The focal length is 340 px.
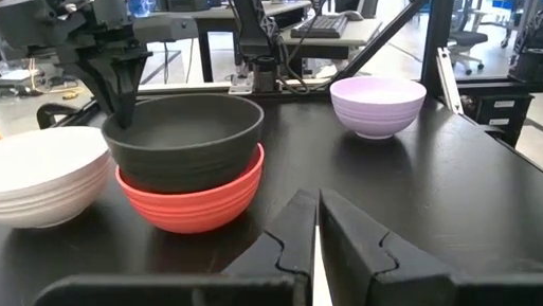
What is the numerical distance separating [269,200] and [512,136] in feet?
2.237

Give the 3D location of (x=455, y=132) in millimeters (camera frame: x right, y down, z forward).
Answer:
(317, -35, 575)

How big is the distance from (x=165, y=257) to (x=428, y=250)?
0.260 meters

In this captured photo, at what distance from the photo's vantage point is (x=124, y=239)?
0.368 m

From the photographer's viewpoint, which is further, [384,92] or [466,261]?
[384,92]

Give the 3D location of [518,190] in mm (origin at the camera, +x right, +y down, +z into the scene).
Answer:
(311, 47, 416)

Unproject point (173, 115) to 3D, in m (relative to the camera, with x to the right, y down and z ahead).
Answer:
(-0.113, -0.043, 0.397)

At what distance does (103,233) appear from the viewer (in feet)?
1.242

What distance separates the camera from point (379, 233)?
0.074 meters

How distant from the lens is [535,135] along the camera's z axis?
7.985ft

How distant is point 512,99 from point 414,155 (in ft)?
1.397

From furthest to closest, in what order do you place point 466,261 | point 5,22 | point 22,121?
1. point 22,121
2. point 466,261
3. point 5,22

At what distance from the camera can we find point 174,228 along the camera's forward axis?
0.340 metres

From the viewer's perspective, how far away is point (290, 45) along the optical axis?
3.748 feet

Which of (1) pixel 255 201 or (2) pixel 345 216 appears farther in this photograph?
(1) pixel 255 201

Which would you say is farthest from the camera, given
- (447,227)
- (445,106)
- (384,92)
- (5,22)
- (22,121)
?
(22,121)

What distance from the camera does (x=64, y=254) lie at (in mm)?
353

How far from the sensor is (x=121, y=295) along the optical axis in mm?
34

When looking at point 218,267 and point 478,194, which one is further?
point 478,194

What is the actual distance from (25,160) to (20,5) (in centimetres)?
24.3

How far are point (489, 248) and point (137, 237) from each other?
1.187 feet

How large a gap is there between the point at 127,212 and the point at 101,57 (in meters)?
0.185

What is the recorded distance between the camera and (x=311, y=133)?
593 mm
